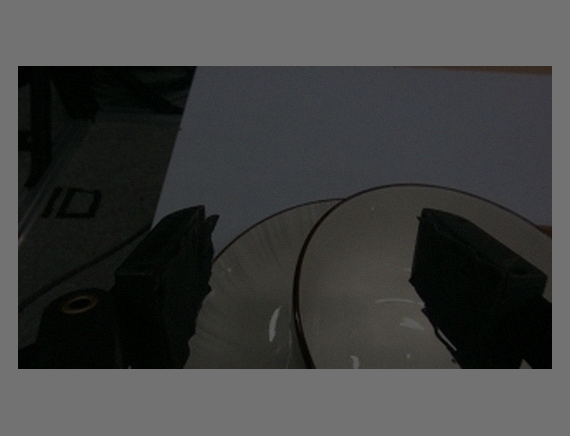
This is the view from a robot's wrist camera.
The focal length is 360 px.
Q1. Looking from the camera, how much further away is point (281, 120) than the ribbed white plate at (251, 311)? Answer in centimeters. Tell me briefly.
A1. Around 12.3 centimetres deeper.

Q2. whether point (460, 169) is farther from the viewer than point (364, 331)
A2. yes

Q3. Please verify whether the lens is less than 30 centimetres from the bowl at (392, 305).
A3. yes

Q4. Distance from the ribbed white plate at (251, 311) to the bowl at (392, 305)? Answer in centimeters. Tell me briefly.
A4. approx 7.3 centimetres

